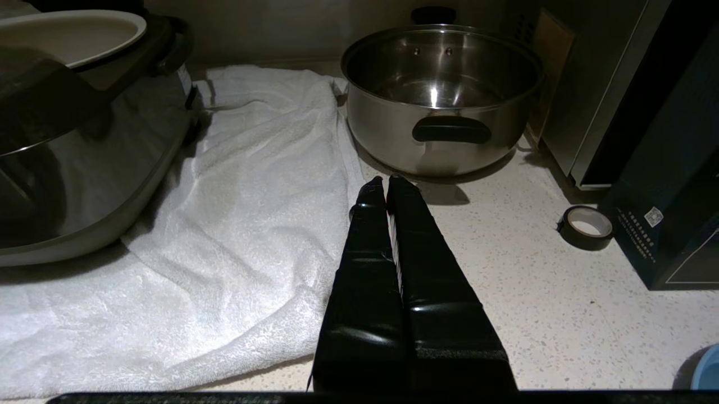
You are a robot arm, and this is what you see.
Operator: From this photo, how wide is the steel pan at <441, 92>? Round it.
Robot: 21 cm
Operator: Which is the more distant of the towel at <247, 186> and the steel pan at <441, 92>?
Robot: the steel pan
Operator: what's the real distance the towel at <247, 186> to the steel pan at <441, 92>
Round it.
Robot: 32 cm
